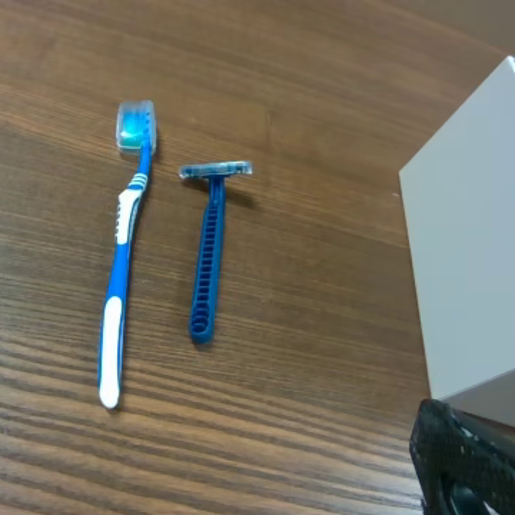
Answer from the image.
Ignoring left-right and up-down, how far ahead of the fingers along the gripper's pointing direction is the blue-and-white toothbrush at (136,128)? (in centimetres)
21.7
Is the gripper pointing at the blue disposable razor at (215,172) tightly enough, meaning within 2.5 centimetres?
Yes.
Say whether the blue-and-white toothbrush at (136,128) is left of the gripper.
Yes.
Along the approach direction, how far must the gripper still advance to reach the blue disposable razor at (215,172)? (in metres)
0.200
